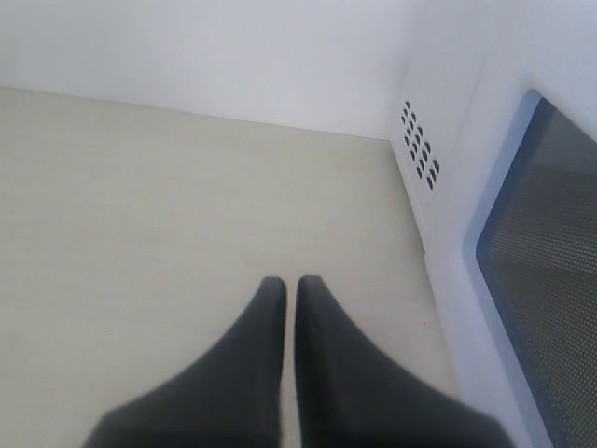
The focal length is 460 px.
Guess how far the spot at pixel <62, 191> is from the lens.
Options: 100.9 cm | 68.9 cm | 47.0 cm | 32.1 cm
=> 47.0 cm
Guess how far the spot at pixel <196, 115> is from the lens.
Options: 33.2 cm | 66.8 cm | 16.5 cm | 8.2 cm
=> 66.8 cm
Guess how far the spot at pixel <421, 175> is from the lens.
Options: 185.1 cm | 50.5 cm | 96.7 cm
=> 50.5 cm
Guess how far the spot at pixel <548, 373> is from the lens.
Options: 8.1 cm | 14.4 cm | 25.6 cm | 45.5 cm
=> 25.6 cm
